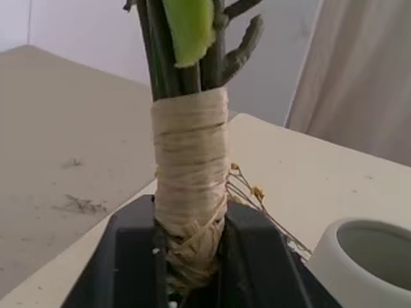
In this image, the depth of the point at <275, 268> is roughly 2.9 inches.
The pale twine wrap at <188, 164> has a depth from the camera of 3.0 inches.
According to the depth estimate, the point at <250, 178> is 23.0 inches from the camera.
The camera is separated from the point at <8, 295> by 12.8 inches.
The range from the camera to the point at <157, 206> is 3.2 inches.
